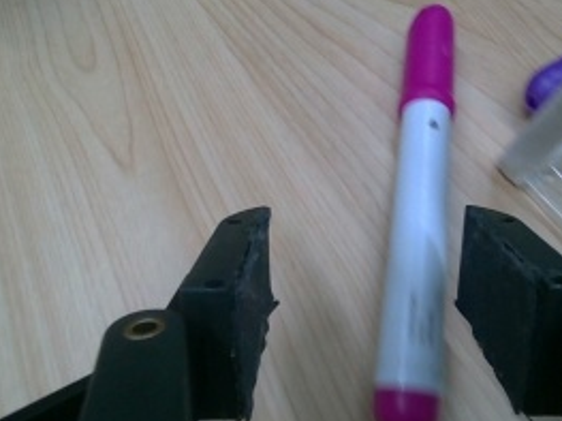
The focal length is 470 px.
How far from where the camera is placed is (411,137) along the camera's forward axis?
5.25 inches

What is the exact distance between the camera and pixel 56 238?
139mm

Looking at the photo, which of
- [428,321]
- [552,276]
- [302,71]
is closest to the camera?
[552,276]

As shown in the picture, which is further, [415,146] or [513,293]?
[415,146]

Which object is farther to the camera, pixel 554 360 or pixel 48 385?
pixel 48 385

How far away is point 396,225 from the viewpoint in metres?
0.123

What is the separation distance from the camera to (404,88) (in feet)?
0.477

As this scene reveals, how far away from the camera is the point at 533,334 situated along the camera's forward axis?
0.216 feet

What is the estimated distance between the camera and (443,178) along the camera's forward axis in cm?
12.7

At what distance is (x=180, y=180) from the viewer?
14.5 centimetres

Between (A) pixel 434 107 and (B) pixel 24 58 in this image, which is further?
(B) pixel 24 58

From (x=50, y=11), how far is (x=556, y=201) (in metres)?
0.197

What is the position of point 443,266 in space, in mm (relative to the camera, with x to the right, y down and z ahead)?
(42, 14, 116)

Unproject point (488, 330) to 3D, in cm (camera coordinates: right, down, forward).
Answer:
(3.8, 2.2, 8.1)

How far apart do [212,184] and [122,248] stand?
0.102 feet

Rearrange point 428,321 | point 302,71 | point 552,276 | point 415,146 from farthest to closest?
point 302,71
point 415,146
point 428,321
point 552,276

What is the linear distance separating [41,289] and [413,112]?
11.6cm

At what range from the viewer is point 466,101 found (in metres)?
0.150

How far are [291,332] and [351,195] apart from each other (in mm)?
44

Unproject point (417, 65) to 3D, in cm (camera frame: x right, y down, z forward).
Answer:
(4.4, -4.7, 14.6)

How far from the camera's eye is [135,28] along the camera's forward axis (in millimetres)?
182

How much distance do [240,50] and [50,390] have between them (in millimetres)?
122
